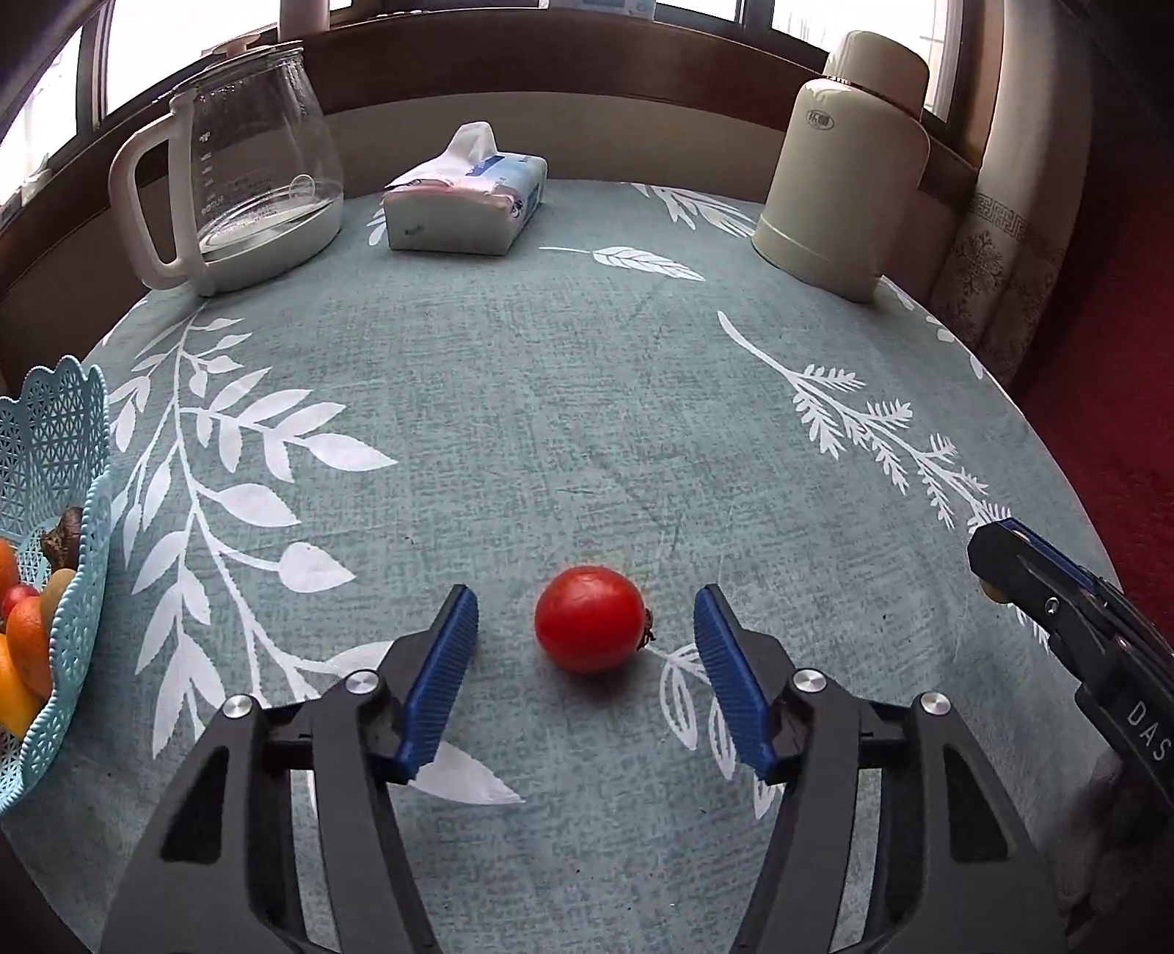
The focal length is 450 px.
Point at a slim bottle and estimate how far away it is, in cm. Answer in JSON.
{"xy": [853, 157], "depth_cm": 22.9}
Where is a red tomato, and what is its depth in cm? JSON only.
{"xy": [593, 621], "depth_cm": 10.9}
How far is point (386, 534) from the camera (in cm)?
14.1
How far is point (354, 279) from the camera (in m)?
0.241
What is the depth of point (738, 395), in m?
0.203
